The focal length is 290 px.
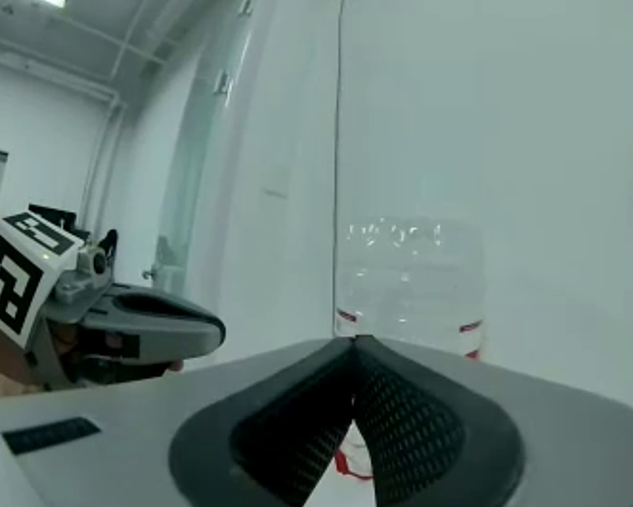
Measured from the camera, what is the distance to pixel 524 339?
1.598ft

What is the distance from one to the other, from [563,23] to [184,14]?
3.24 meters

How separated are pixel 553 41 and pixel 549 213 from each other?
411mm

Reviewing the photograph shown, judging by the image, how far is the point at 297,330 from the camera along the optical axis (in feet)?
3.00

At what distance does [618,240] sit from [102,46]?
164.71 inches

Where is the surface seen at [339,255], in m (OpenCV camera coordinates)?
(0.063, 0.006, 0.809)

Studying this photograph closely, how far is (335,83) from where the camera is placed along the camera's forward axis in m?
0.86

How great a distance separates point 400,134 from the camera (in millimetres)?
688

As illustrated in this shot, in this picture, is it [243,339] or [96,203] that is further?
[96,203]

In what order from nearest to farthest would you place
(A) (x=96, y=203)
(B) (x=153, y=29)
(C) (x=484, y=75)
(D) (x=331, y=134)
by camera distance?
1. (C) (x=484, y=75)
2. (D) (x=331, y=134)
3. (B) (x=153, y=29)
4. (A) (x=96, y=203)

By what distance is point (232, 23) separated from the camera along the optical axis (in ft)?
2.89

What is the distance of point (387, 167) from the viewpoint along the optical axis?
71.5 centimetres

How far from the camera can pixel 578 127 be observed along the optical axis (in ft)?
1.32

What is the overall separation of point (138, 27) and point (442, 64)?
3339 mm

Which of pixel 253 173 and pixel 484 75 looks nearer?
pixel 484 75

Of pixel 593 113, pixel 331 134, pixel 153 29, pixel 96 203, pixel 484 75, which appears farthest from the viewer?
pixel 96 203

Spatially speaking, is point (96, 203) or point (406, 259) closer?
point (406, 259)

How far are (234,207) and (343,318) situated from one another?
54.6 centimetres

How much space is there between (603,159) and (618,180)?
5.1 centimetres

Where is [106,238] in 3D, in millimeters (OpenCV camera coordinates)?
(-2501, -93, 3130)

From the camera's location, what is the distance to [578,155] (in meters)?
0.41

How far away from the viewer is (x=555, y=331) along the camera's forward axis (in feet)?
1.47

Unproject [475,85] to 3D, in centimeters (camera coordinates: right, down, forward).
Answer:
(37.8, -39.5, 54.9)
